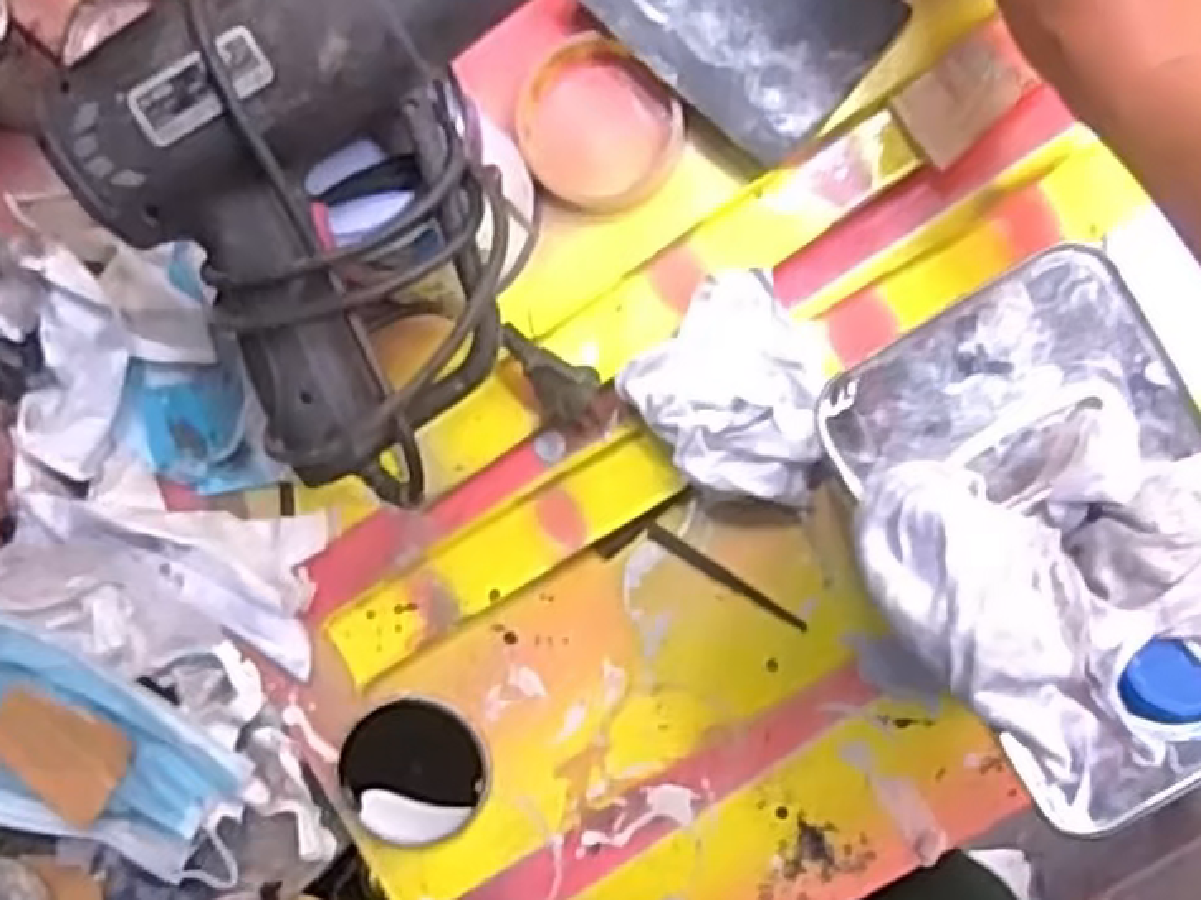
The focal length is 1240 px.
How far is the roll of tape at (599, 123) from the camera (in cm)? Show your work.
Endpoints: (532, 69), (655, 192)
Physical span ≈ 8.6 cm
Span in the image = sqrt((655 - 532)^2 + (192 - 69)^2) = 174 px
Distance from the camera = focal length * physical span / span in the image = 1240 * 8.6 / 174 = 61.3 cm
